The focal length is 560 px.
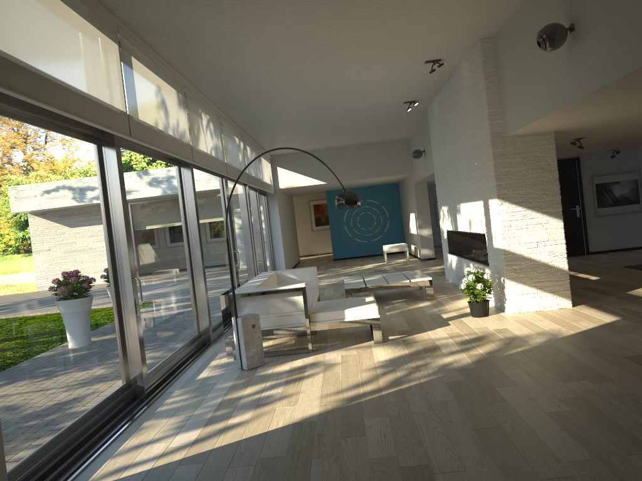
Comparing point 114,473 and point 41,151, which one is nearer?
point 114,473

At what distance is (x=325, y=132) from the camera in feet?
37.0

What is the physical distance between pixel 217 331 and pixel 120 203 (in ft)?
8.73

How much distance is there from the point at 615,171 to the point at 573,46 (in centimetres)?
783

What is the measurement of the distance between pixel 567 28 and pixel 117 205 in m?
3.72

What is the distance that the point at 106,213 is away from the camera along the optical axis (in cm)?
440

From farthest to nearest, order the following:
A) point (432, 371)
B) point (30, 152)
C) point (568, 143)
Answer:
point (568, 143)
point (432, 371)
point (30, 152)

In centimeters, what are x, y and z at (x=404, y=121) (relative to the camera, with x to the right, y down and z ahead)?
(165, -222, 1107)

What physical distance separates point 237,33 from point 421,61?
2608 millimetres

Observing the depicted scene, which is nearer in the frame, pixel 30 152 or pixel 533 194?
pixel 30 152

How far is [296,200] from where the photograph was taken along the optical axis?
21222 mm

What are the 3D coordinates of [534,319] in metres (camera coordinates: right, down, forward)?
(2.20, 0.89, 5.73)

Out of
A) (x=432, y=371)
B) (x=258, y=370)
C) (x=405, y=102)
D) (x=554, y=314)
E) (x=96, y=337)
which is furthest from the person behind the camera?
(x=405, y=102)

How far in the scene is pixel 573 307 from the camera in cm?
610

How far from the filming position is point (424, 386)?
3962 millimetres

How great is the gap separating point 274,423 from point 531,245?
381 cm

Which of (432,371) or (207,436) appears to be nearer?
(207,436)

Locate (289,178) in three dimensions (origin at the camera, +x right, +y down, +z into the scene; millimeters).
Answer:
(-793, -1368, 13927)

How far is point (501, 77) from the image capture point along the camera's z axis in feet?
19.7

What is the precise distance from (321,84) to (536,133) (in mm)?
2790

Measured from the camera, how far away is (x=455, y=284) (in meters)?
9.03

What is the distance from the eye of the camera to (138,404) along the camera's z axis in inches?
172

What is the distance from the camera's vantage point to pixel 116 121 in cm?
419
